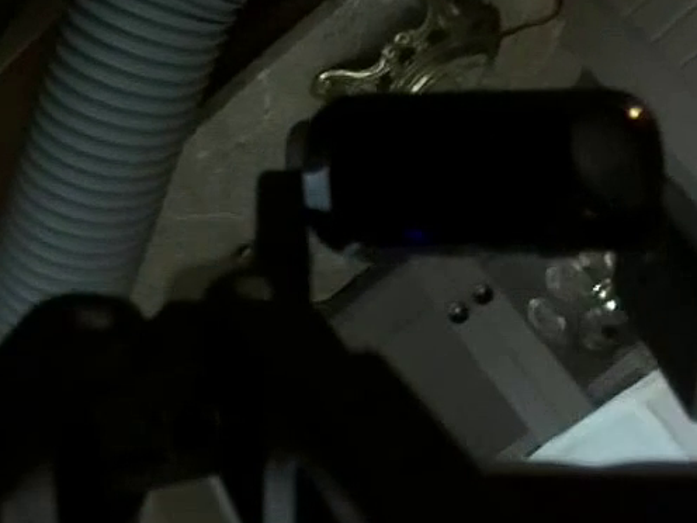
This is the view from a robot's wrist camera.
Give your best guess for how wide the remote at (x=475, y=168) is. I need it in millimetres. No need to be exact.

24

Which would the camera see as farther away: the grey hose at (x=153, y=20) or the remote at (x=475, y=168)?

grey hose

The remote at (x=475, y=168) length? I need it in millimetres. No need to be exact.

53

